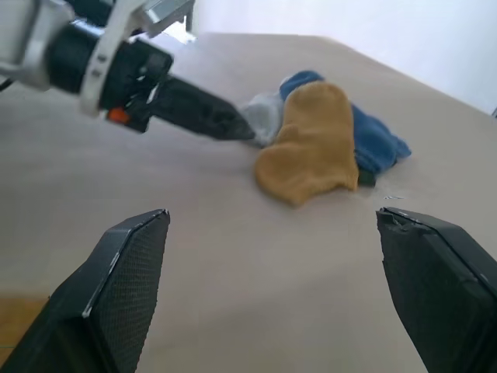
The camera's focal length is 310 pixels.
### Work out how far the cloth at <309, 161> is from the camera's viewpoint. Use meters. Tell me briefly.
The z-distance from the camera to the cloth at <309, 161> is 0.287 meters.

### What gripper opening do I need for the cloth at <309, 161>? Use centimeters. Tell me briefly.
The true width of the cloth at <309, 161> is 8.6 centimeters.

